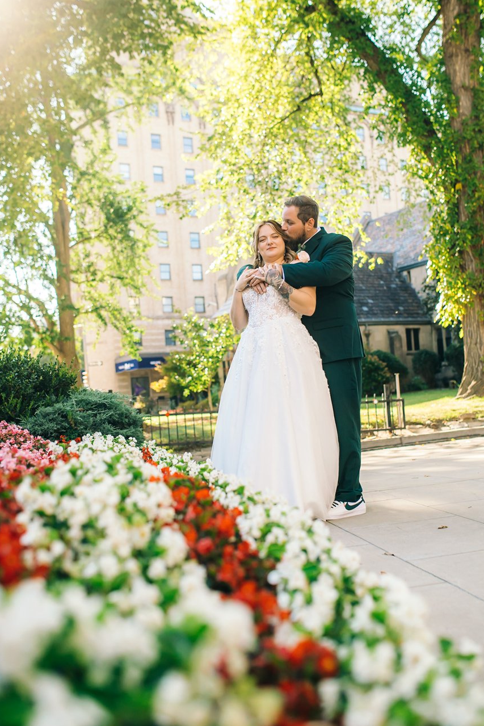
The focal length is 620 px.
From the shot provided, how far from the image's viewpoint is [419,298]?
1528 inches

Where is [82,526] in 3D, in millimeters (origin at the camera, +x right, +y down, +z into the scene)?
(-529, 542, 2092)

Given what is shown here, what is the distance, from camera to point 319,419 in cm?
526

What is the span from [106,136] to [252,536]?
24.0 meters

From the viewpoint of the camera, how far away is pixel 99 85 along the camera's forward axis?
12.6 meters

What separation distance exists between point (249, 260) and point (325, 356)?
25515mm

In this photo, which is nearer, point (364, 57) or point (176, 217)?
point (364, 57)

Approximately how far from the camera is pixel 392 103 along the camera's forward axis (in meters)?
15.2

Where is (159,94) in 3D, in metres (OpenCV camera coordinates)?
(-2.61, -8.51, 19.45)

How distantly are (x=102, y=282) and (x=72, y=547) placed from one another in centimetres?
2343

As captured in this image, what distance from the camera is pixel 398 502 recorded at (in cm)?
588

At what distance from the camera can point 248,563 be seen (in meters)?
2.10

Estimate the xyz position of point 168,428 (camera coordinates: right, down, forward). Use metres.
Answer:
(-1.48, 1.33, 12.64)

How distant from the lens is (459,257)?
614 inches

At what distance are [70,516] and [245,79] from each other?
58.1 ft

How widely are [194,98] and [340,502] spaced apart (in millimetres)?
16622

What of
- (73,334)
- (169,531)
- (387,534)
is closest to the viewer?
(169,531)

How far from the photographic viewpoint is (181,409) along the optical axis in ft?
90.0

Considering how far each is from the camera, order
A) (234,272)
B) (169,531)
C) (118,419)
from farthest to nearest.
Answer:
(234,272) → (118,419) → (169,531)

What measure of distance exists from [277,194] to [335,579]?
53.4 ft

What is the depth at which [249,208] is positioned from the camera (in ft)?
56.0

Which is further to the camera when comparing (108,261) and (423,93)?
(108,261)

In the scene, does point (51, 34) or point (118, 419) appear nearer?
point (118, 419)
